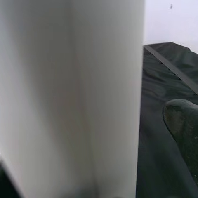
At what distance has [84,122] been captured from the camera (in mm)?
65

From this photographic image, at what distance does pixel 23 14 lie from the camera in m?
0.06

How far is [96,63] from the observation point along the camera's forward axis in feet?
0.24

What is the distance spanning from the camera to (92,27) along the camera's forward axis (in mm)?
71

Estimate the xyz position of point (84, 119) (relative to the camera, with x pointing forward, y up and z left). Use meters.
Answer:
(0.064, -0.008, 0.006)

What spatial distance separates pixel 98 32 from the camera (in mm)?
78

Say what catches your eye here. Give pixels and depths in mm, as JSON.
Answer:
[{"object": "leg", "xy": [73, 94], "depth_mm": 56}]

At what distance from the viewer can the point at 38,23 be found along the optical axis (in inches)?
1.77

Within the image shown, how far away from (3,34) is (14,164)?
0.174 feet

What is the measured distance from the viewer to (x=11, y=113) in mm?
61

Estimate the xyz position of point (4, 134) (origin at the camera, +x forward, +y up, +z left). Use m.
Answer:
(0.066, -0.014, 0.037)

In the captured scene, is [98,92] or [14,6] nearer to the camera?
[14,6]

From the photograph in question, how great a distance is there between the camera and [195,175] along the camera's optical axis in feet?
0.23

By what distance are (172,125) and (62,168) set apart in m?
0.06

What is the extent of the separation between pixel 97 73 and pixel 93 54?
1.1 cm
